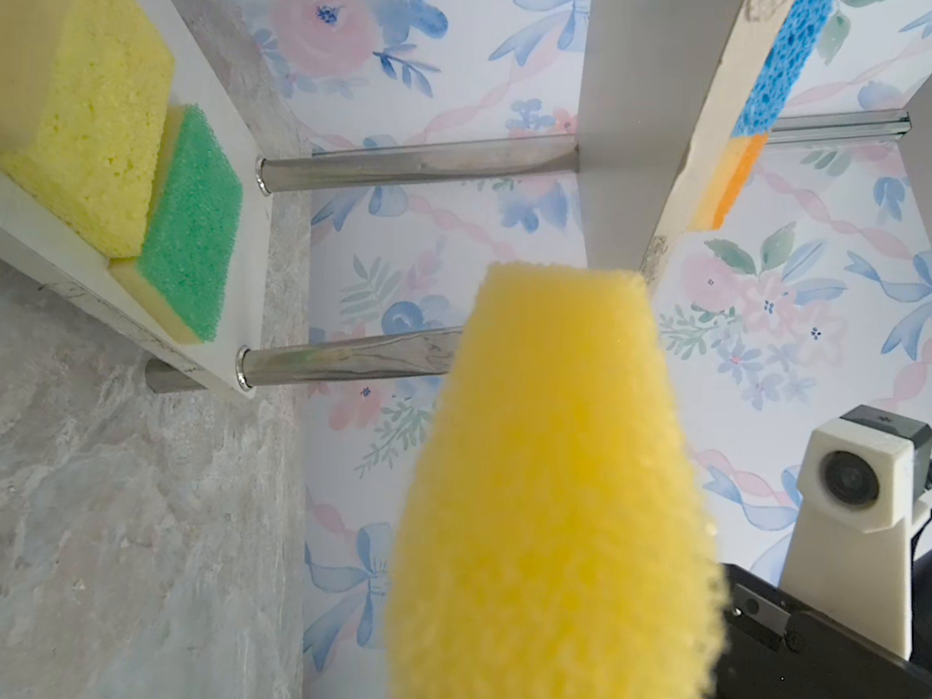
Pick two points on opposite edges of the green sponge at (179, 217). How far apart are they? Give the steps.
Real size ≈ 12.4 cm
Endpoints: (159, 323), (200, 109)
Apparent size = sqrt((200 - 159)^2 + (323 - 109)^2) = 218 px
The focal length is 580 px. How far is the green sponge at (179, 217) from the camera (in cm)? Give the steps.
Distance = focal length * real size / apparent size = 580 * 12.4 / 218 = 33.0 cm
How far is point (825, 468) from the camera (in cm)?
22.9
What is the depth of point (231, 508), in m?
0.532
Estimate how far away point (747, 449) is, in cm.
80.9
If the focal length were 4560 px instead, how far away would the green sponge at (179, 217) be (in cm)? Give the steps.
Distance = focal length * real size / apparent size = 4560 * 12.4 / 218 = 259.4 cm
